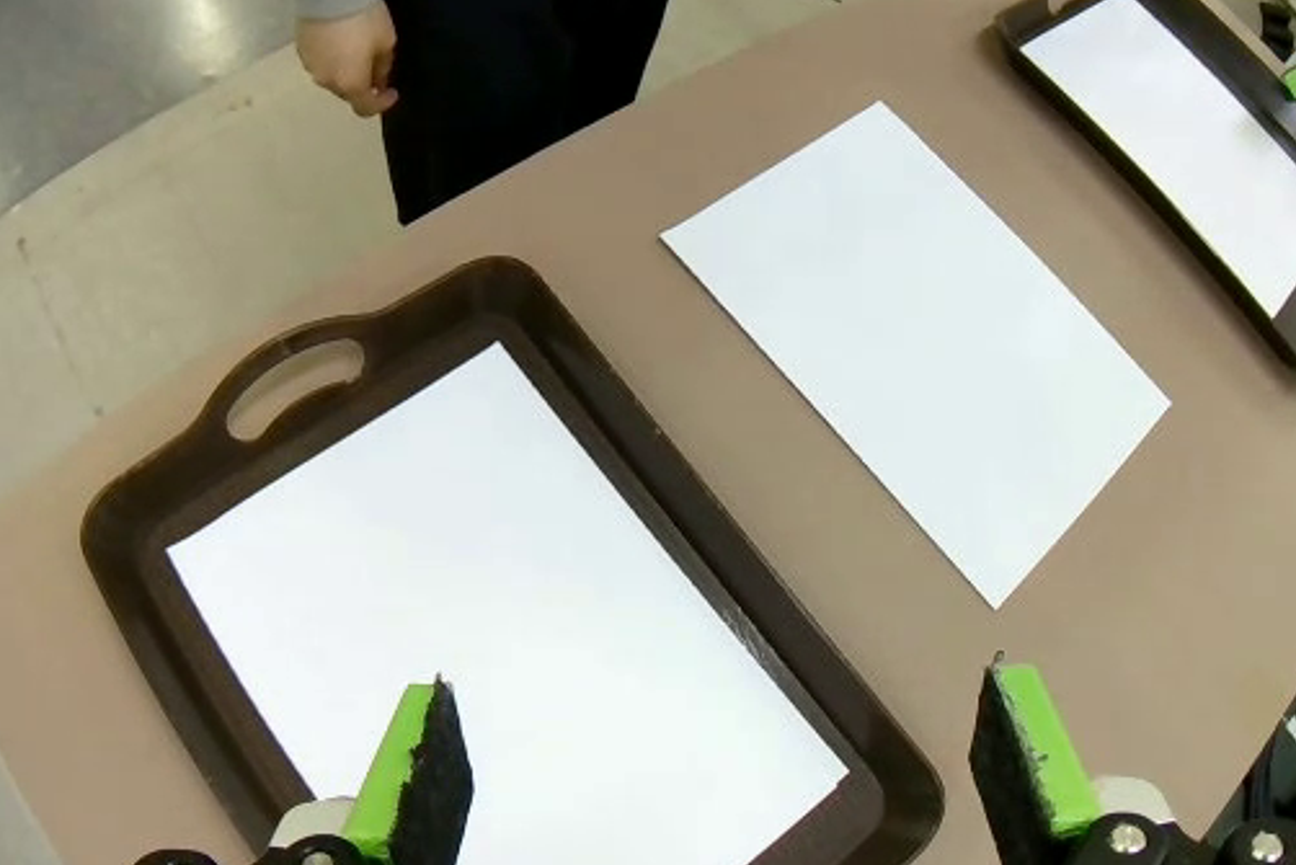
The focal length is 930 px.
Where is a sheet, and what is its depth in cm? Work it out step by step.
Position in the image: (935, 342)
Endpoints: (778, 169), (1084, 508)
Size in the image = sqrt((1084 - 778)^2 + (508 - 169)^2) = 457 px
Actual size ≈ 29.2 cm
Depth = focal length * actual size / size in the image = 930 * 29.2 / 457 = 59.4 cm
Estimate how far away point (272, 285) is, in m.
1.433
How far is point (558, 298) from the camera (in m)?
0.497
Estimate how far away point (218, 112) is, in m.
1.544
